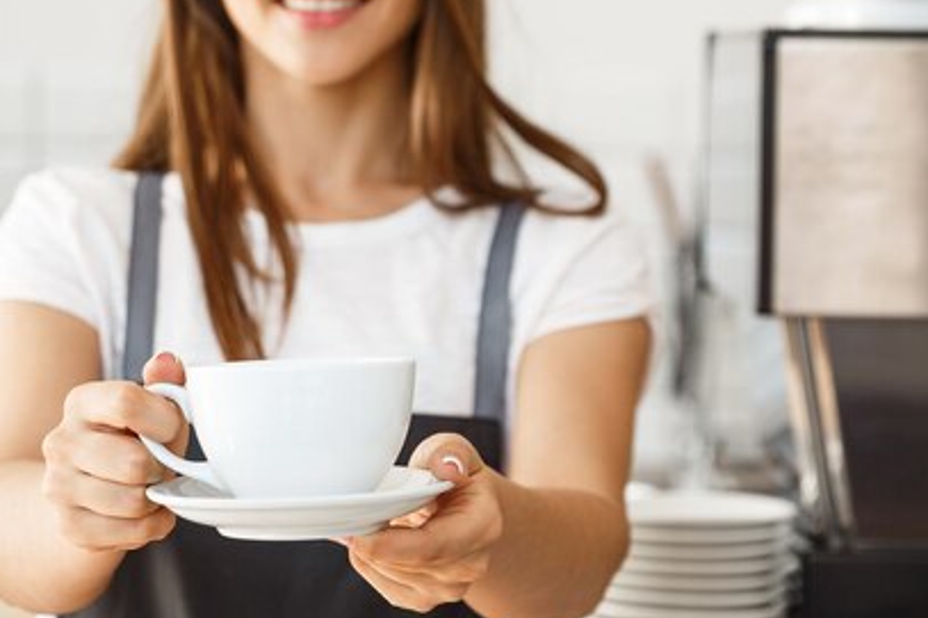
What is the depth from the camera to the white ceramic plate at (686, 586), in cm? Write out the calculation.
Opposite edges: (610, 587), (785, 590)
Actual size parallel to the image plane ≈ 12.3 cm
Size in the image = √((785 − 610)² + (590 − 587)²) = 175 px
Focal length ≈ 3350 px
Distance = focal length × actual size ÷ size in the image = 3350 × 12.3 ÷ 175 = 235.5 cm
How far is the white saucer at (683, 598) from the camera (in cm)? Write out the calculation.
Opposite edges: (605, 596), (786, 598)
Actual size parallel to the image plane ≈ 12.8 cm
Size in the image = √((786 − 605)² + (598 − 596)²) = 181 px
Distance = focal length × actual size ÷ size in the image = 3350 × 12.8 ÷ 181 = 236.9 cm
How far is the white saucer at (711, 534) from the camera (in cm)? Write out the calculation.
Opposite edges: (631, 534), (791, 534)
Actual size parallel to the image plane ≈ 11.3 cm
Size in the image = 791 − 631 = 160 px
Distance = focal length × actual size ÷ size in the image = 3350 × 11.3 ÷ 160 = 236.6 cm
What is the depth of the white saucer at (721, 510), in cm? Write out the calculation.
Opposite edges: (627, 507), (795, 509)
Actual size parallel to the image plane ≈ 12.1 cm
Size in the image = √((795 − 627)² + (509 − 507)²) = 168 px
Distance = focal length × actual size ÷ size in the image = 3350 × 12.1 ÷ 168 = 241.3 cm
